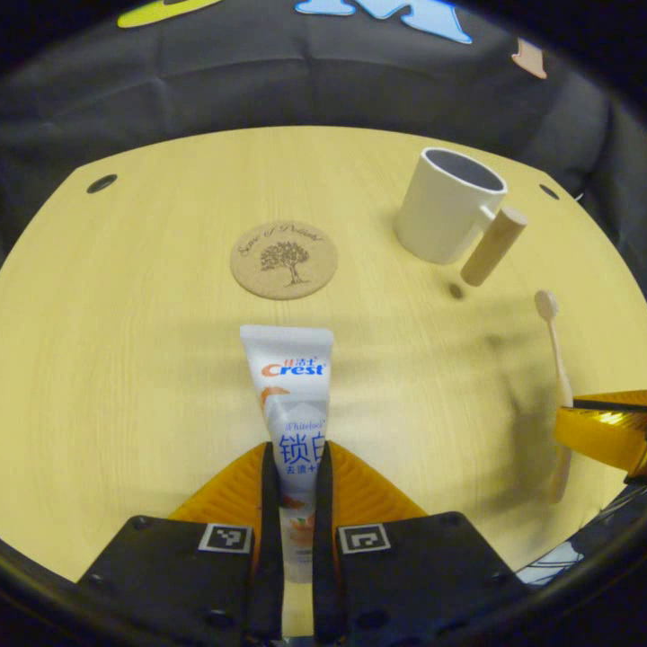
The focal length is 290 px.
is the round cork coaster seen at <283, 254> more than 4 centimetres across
Yes

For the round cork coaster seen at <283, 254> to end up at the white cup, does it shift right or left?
Right

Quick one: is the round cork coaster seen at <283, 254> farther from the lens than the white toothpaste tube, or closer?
Farther

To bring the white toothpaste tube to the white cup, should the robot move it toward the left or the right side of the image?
Right

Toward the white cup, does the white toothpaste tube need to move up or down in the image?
Up

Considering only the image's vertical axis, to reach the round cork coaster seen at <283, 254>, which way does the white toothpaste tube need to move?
Up

